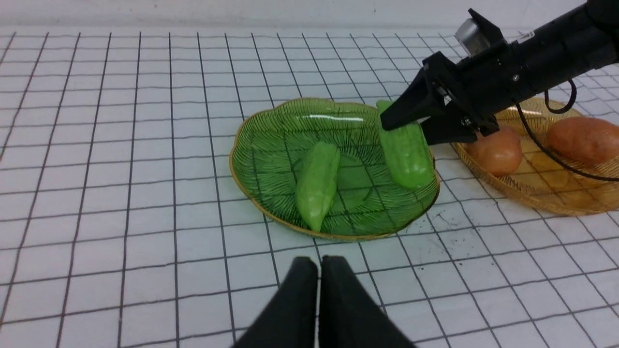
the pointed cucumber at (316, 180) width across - 4.4cm
